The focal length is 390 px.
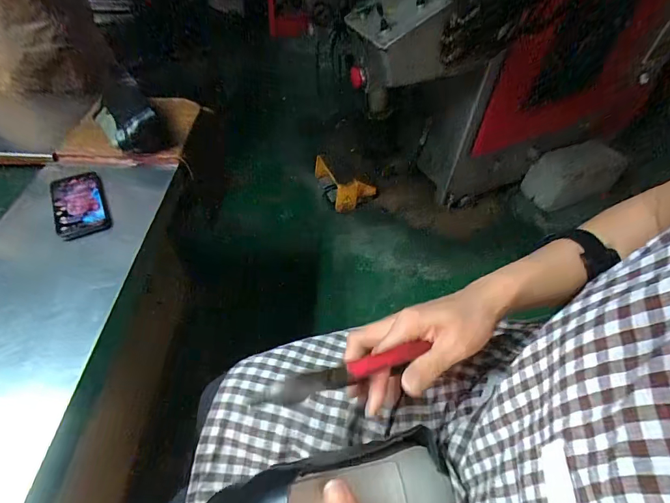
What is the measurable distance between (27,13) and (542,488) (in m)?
1.210

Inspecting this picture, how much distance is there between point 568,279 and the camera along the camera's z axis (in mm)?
355

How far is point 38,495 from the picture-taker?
28.10 inches

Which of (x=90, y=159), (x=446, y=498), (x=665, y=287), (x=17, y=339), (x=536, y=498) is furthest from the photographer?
(x=90, y=159)

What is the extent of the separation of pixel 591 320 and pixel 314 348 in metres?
0.263

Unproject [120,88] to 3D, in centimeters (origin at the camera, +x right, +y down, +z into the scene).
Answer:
(-58.9, -44.6, 106.6)

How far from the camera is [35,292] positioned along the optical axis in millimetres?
556

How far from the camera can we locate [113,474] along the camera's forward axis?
2.670 feet

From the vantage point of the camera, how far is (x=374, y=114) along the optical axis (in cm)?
54.9

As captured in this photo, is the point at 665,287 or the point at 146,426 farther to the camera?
the point at 146,426

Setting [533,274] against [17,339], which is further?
[17,339]

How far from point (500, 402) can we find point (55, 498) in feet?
2.817

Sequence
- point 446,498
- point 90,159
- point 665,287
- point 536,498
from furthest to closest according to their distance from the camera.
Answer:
point 90,159 > point 446,498 > point 536,498 > point 665,287

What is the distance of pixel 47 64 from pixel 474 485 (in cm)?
121.3

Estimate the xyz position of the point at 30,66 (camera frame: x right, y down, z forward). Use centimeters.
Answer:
(-73.0, -44.4, 93.1)

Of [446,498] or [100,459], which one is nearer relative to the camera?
[446,498]

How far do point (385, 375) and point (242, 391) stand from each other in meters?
0.151

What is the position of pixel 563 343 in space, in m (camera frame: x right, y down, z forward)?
(0.154, 0.062, 0.262)

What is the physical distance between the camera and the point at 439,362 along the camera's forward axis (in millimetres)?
313

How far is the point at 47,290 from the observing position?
0.565 m

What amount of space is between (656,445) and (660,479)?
0.014 metres

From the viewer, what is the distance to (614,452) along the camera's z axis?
7.76 inches

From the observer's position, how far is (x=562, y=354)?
0.259 m
